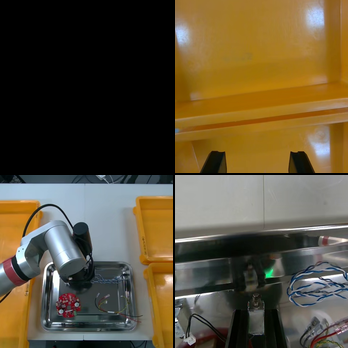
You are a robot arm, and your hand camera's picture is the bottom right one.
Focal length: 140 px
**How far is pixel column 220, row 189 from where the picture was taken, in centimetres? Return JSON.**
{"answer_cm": 7.6}

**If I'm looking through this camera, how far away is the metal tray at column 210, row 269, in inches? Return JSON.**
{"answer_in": 4.0}

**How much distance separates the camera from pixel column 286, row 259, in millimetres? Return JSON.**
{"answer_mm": 109}

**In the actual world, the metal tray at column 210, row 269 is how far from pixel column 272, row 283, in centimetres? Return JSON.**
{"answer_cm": 5.1}

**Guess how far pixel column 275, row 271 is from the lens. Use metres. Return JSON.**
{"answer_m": 0.113}

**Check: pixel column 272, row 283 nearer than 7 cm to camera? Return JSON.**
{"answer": false}

